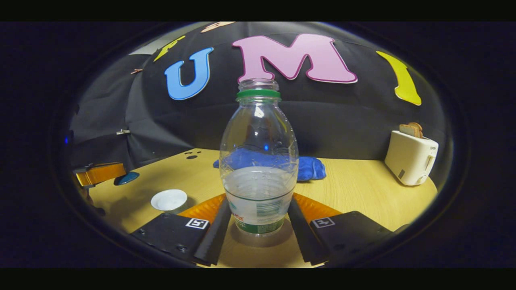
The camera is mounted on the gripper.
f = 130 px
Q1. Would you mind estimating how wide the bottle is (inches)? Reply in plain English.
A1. Measured across, the bottle comes to 2.4 inches.

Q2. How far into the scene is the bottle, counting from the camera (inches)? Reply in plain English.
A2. From the viewpoint of this photo, the bottle is 3.3 inches away.

